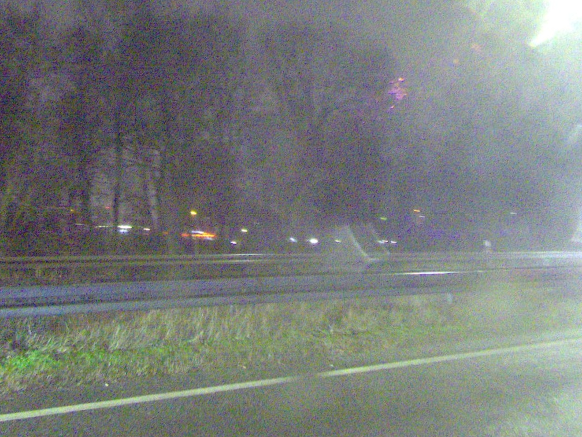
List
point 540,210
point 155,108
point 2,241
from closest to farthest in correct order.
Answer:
point 2,241, point 155,108, point 540,210

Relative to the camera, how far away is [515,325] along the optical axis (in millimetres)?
8415

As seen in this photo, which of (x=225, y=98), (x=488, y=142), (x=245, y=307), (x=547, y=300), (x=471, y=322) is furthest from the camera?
(x=488, y=142)

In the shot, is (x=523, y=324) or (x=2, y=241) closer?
(x=523, y=324)

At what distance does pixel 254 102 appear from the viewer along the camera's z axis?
900 inches

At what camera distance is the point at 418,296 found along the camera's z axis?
31.0 feet

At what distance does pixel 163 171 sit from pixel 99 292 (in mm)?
19816

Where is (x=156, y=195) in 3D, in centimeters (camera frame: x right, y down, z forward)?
(-607, -96, 2501)

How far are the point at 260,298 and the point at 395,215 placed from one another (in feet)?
155

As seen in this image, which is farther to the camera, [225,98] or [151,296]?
[225,98]

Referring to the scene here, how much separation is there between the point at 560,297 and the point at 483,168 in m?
54.1

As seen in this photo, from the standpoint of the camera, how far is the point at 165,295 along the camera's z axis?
625 cm

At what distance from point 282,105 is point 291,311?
15.4 metres

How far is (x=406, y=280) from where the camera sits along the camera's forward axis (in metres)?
8.53

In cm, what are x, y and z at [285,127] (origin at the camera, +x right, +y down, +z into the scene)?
(-28, -356, 2326)

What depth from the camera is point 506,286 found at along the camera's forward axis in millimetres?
10819

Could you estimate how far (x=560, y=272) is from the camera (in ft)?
35.2

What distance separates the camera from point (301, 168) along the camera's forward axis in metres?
23.7

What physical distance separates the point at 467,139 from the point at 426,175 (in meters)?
5.30

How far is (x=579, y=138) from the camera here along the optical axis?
62.6 meters

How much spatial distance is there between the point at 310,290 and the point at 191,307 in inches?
61.7

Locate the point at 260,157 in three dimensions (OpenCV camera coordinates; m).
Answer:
(-1.23, -2.29, 22.22)

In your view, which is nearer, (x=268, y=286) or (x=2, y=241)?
(x=268, y=286)
